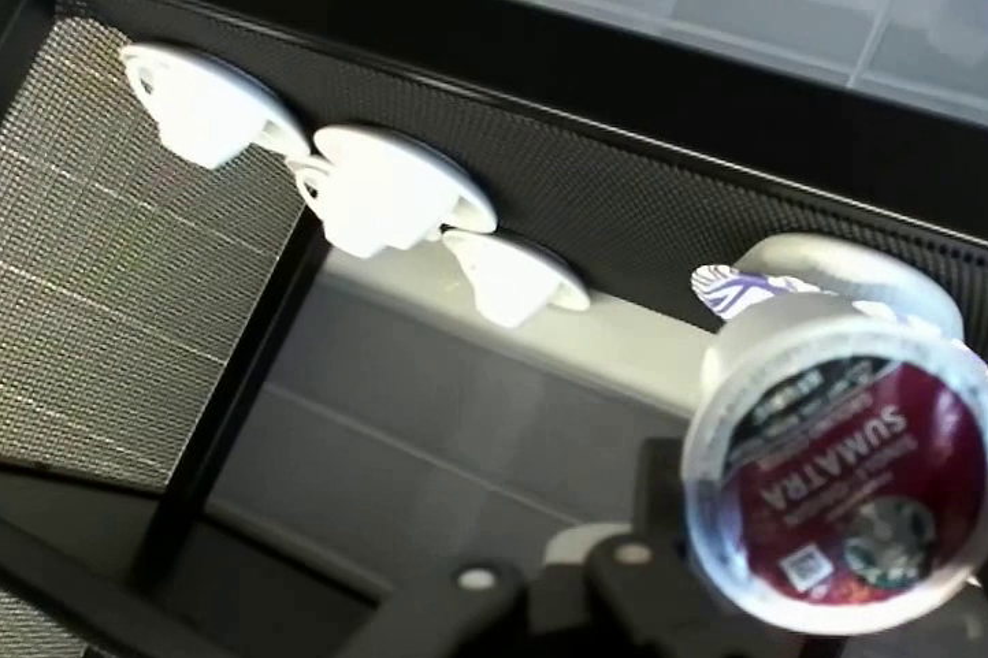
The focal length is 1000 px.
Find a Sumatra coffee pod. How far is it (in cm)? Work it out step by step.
Pixel: (849, 449)
Endpoints: (796, 630), (897, 323)
Span in pixels = sqrt((897 - 796)^2 + (630 - 323)^2) = 323 px
Real span: about 4.9 cm
Depth = focal length * real span / span in pixels = 1000 * 4.9 / 323 = 15.2 cm
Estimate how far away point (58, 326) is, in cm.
70.7
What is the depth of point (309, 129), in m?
0.610
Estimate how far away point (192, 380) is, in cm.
82.4
